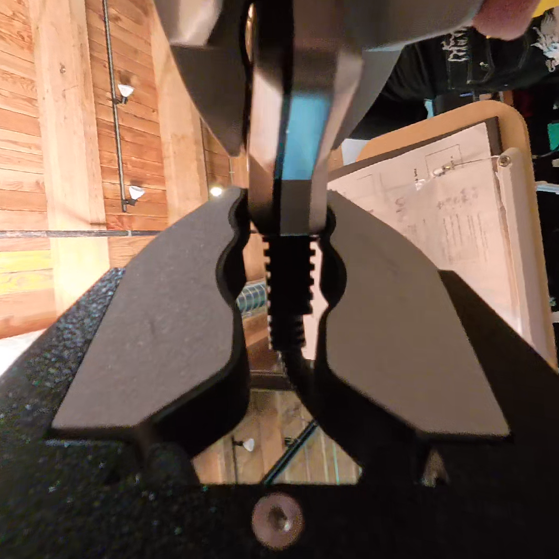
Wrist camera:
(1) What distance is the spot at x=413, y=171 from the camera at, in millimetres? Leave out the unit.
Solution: 520
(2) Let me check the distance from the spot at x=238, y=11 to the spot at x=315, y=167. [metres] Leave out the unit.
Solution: 0.041
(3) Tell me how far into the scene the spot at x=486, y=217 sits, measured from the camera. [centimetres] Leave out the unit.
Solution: 45.0
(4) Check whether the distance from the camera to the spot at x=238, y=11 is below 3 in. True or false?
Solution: false
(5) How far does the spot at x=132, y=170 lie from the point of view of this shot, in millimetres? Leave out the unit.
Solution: 3554
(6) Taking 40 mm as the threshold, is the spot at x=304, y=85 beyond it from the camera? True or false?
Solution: true
